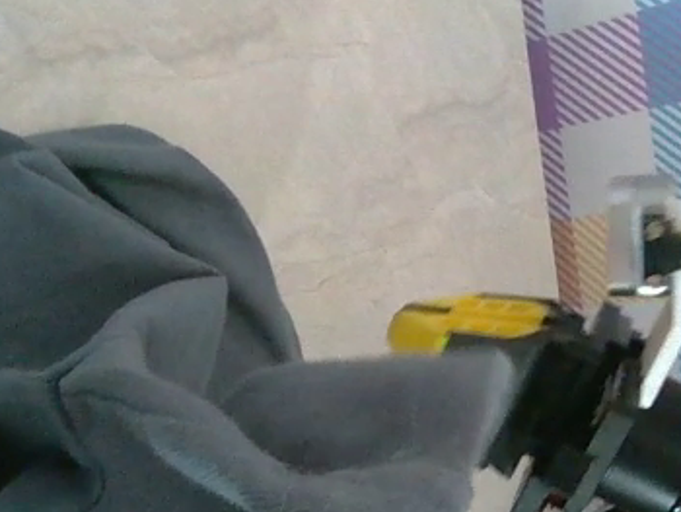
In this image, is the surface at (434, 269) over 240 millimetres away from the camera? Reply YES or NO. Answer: YES
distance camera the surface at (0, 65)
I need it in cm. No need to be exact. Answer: Approximately 31 centimetres
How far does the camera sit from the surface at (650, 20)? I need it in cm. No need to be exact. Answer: Approximately 67 centimetres
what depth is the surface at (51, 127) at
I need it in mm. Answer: Approximately 328 millimetres
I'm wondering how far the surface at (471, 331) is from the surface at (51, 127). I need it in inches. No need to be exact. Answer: Approximately 8 inches
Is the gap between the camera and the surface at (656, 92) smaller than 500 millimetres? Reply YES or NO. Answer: NO
